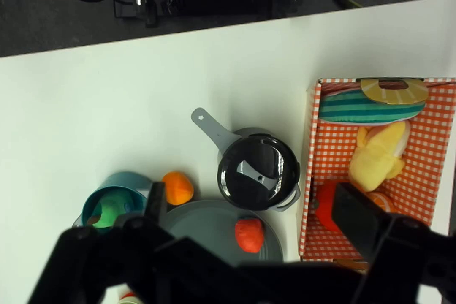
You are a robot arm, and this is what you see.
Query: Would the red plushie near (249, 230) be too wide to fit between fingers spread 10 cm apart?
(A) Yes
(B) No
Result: (B) No
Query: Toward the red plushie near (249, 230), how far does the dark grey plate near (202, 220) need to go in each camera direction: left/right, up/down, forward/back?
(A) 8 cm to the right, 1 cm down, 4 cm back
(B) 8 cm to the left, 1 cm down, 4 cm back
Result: (A) 8 cm to the right, 1 cm down, 4 cm back
